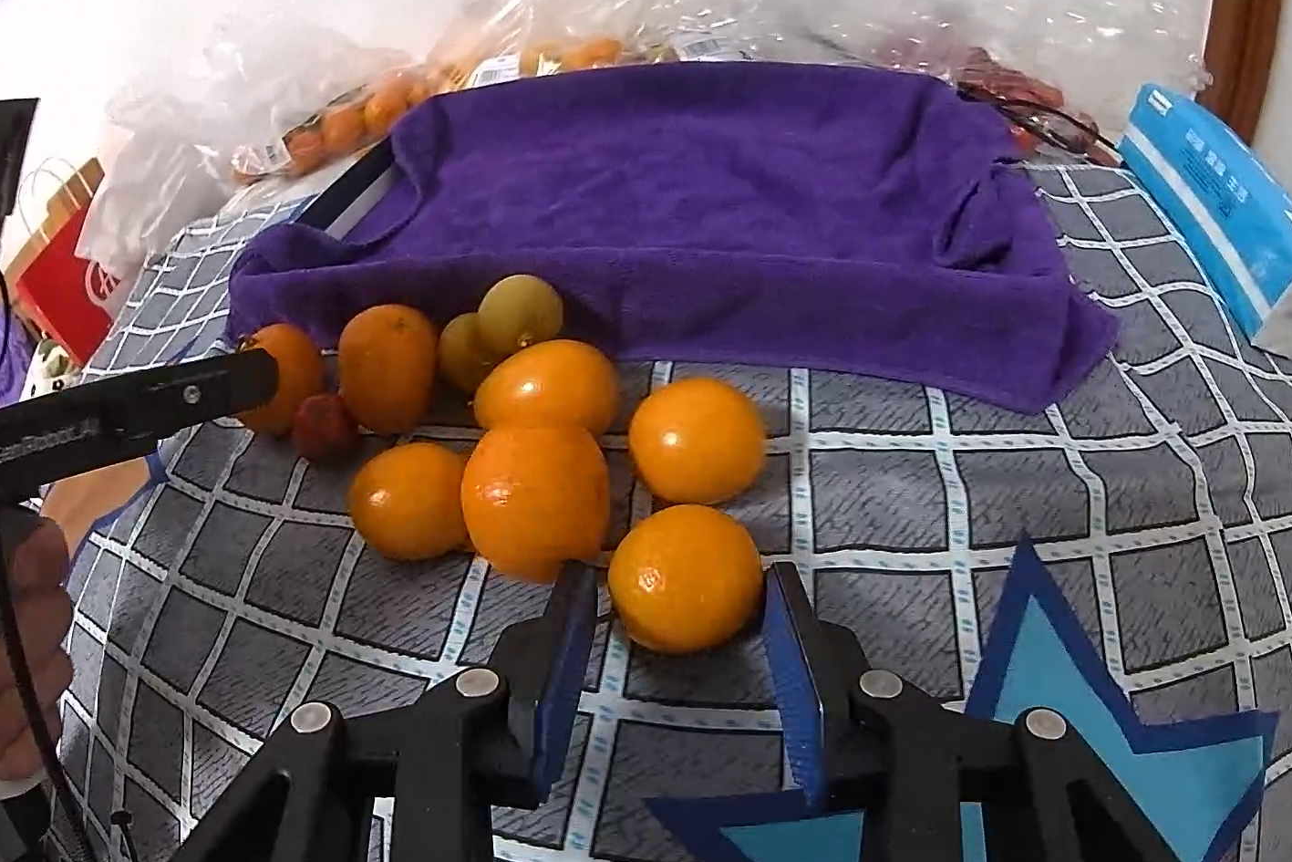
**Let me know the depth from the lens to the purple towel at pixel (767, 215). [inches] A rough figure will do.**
That's 9 inches.

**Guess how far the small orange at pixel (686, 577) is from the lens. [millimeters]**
The small orange at pixel (686, 577) sits about 102 millimeters away.

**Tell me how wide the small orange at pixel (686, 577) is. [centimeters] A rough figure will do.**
Around 3 centimeters, I'd say.

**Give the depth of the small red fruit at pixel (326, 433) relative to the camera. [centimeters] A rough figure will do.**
I'd estimate 16 centimeters.

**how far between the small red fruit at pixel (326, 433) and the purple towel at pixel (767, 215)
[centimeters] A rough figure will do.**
About 19 centimeters.

